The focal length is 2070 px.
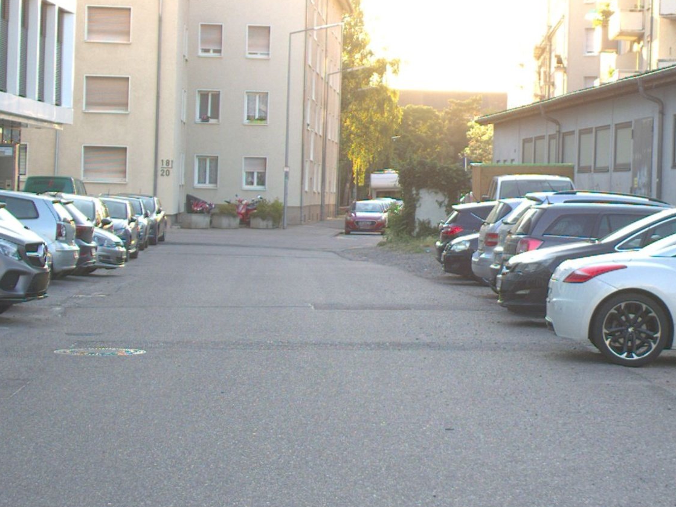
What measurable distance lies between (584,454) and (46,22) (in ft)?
158

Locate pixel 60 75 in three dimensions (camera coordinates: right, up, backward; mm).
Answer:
(-8124, 5193, -60968)

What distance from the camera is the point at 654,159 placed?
1682 inches

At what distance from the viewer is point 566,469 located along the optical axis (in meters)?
11.3

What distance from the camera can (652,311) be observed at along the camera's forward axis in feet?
61.1

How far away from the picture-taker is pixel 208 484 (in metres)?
10.7

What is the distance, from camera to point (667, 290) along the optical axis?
1873 cm

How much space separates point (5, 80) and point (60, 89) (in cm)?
785

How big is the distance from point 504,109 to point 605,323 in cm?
4521

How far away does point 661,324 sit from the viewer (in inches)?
731

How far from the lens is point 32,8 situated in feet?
184

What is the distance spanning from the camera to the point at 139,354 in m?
19.0

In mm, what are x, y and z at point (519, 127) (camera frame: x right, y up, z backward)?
(5543, 3811, -62847)

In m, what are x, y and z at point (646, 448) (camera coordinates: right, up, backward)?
(1.84, -1.15, -12.30)

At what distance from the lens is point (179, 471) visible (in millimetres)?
11162

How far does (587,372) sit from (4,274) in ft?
26.9
